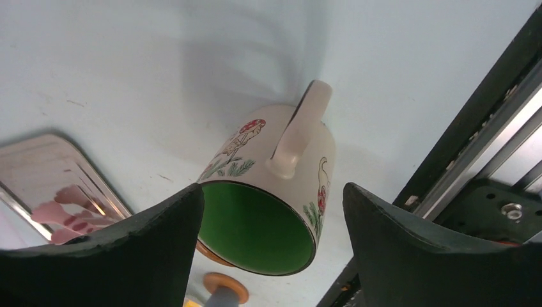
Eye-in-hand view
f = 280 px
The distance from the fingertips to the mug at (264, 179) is 2.1 cm.
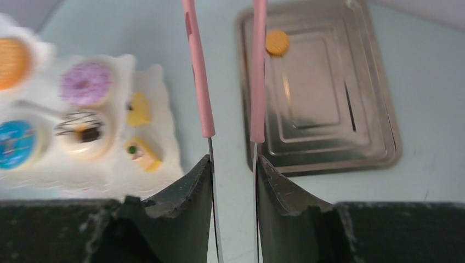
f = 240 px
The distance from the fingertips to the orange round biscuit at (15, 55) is 22.0 cm.
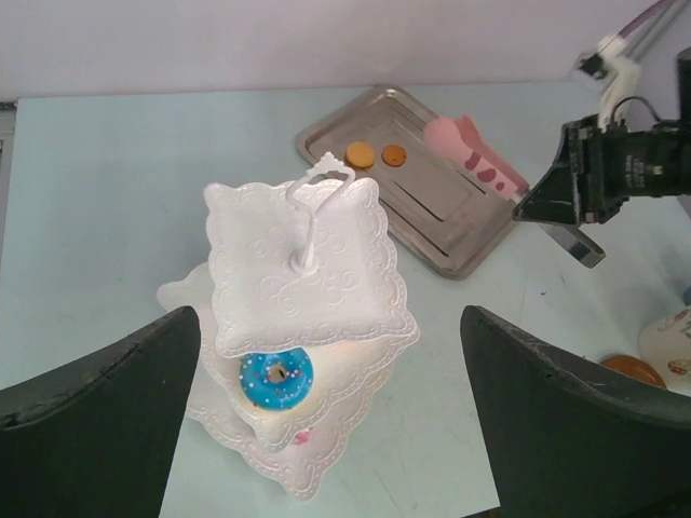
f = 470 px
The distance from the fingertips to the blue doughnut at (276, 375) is 29.9 cm.
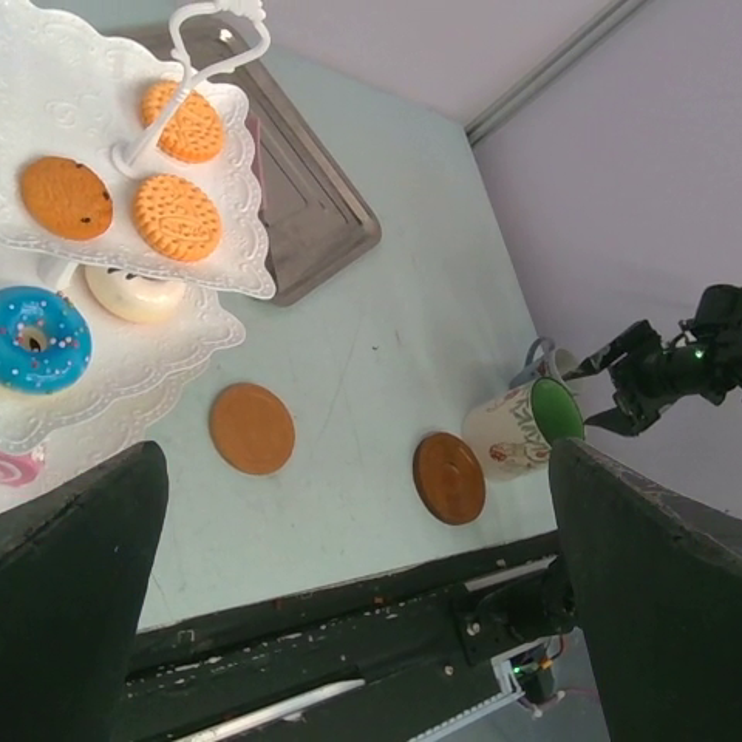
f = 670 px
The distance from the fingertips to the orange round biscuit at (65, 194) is 23.1 cm.
